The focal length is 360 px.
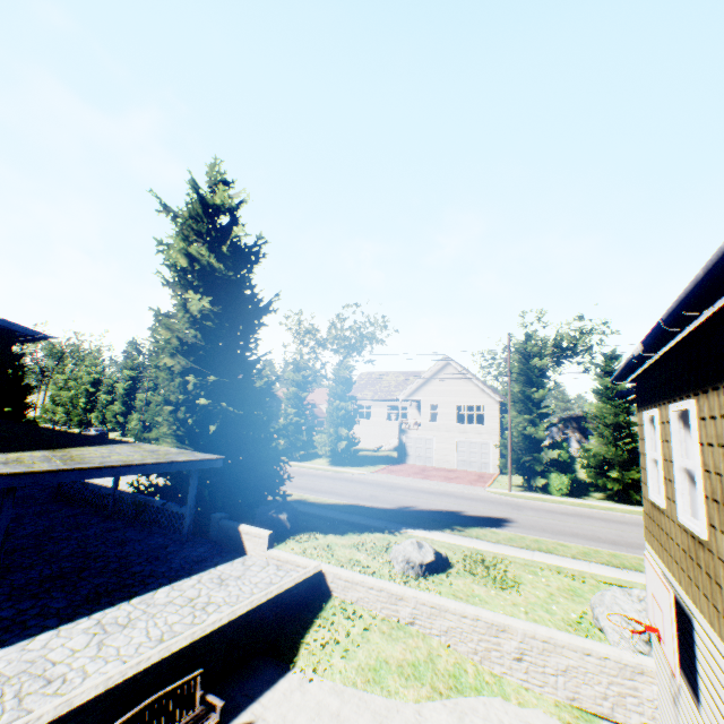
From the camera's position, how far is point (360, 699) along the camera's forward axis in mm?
7375

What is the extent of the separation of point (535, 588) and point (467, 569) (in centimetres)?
202

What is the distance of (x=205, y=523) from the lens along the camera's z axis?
14.6 m

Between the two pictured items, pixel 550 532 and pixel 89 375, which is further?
pixel 89 375

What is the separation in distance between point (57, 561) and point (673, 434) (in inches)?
603

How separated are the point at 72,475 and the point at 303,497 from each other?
42.6 feet

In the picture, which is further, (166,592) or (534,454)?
(534,454)

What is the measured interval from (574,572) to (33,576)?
52.6ft

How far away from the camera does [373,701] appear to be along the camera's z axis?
7.34m

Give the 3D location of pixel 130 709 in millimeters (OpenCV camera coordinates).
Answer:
(-3797, 5709, 5941)

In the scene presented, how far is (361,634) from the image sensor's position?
8.93 metres

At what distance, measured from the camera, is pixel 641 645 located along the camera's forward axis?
8.42 metres

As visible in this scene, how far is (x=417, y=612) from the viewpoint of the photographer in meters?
9.16

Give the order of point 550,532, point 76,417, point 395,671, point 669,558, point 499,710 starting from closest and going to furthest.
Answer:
point 669,558, point 499,710, point 395,671, point 550,532, point 76,417

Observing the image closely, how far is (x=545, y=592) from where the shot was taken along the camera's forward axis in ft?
35.4

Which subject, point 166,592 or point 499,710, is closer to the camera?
point 499,710

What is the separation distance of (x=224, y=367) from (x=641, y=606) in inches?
597

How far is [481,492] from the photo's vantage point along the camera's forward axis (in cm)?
2589

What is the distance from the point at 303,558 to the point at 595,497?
24970mm

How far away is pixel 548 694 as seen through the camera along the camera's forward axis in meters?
7.64

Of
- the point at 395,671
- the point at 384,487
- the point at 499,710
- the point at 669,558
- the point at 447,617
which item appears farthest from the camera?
the point at 384,487

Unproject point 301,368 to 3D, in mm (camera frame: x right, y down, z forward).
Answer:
(-6839, 703, 40906)

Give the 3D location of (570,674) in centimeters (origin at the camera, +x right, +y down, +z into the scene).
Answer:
(433, 649, 752)
